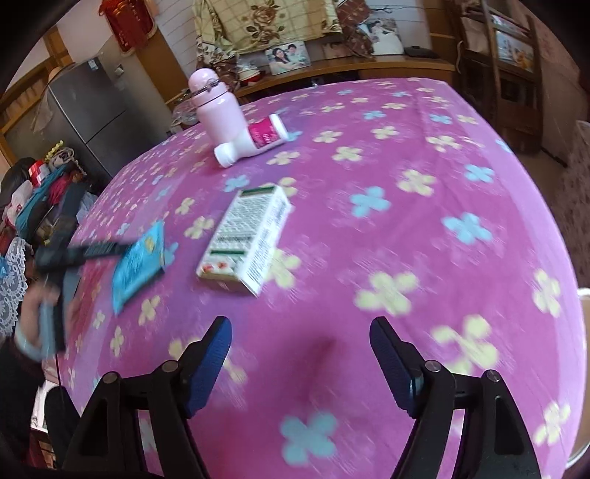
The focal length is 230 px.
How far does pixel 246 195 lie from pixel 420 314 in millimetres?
185

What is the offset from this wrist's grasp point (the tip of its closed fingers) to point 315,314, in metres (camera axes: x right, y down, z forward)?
(0.012, 0.000, 0.026)

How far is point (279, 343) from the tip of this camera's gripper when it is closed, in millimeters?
33

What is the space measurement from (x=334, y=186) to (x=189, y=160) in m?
0.376

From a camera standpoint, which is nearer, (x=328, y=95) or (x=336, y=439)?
(x=336, y=439)

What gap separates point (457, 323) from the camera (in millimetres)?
118

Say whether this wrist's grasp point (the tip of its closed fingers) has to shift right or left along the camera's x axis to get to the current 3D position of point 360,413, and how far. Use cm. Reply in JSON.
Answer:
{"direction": "right", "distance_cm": 3.6}

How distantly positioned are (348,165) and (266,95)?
128.5cm

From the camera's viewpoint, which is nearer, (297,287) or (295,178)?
(297,287)

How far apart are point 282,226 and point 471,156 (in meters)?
0.244

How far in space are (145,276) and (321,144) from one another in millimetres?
280

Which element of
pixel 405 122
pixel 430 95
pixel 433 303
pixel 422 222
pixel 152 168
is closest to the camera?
pixel 433 303

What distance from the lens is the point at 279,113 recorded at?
1.366 feet

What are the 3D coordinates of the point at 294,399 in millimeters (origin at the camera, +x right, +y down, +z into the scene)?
(-2, 88, 127)

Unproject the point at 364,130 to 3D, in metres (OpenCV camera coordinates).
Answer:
(0.095, -0.187, 0.276)

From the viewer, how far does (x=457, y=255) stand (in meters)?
0.142

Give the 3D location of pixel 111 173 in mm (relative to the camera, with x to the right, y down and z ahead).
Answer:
(-1366, -648, 1162)

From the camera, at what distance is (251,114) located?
48.0 cm

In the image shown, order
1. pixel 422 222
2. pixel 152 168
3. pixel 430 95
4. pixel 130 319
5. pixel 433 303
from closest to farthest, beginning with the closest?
pixel 433 303
pixel 422 222
pixel 130 319
pixel 430 95
pixel 152 168

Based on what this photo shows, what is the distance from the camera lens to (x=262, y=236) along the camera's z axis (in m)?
0.186

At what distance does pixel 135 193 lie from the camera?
1.519 feet

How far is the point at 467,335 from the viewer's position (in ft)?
0.365

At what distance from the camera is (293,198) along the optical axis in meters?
0.232

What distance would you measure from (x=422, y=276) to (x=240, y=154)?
0.294m

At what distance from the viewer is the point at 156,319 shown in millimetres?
201

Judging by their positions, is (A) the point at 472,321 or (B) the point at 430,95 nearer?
(A) the point at 472,321

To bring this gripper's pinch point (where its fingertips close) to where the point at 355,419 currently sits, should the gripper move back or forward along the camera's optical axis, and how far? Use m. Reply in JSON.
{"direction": "back", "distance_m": 0.021}
